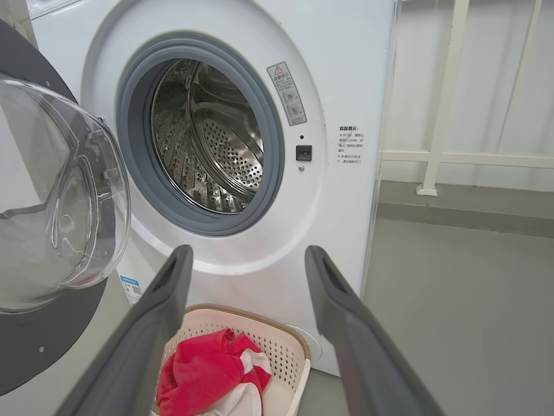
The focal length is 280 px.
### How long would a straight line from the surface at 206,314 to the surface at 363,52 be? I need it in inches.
22.1 inches

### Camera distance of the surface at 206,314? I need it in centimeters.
61.4 centimeters

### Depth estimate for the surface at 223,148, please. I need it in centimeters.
90.9 centimeters

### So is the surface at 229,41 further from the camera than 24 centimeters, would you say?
yes

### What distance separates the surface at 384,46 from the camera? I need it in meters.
0.344 meters

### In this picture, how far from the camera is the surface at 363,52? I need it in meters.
0.352 meters

